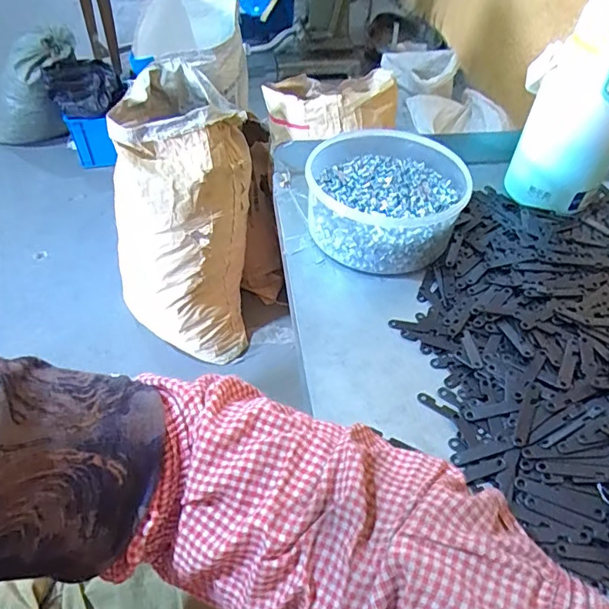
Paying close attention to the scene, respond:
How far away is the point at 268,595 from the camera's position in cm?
25.4

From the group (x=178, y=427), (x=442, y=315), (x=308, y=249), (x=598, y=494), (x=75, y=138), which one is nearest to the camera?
(x=178, y=427)

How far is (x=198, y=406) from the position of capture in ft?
0.933

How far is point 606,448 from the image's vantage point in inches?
13.19

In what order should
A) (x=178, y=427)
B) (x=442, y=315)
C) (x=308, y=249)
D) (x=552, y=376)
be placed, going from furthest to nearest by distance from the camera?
(x=308, y=249), (x=442, y=315), (x=552, y=376), (x=178, y=427)

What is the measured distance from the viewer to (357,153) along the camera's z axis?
52.8cm

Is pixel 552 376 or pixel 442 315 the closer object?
pixel 552 376

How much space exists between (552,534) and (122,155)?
3.669ft

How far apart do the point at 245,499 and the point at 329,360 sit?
16.5cm

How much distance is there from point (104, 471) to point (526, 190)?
0.485m

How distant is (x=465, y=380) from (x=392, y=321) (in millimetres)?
78

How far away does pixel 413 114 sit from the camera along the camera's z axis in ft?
6.700

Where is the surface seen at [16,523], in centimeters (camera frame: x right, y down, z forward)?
(-12.2, 9.3, 21.2)

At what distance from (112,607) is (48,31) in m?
2.007

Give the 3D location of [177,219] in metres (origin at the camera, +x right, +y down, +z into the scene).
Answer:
(-0.294, -0.196, 1.169)

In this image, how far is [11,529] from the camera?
0.695ft

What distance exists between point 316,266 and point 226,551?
285 millimetres

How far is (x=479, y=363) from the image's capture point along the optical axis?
39.5 centimetres

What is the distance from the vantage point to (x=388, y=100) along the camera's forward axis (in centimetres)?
122.5

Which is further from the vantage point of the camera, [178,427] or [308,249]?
[308,249]

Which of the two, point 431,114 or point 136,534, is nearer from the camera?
point 136,534

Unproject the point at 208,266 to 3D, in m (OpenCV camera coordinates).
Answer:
(-0.244, -0.098, 1.281)

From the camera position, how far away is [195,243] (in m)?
1.215
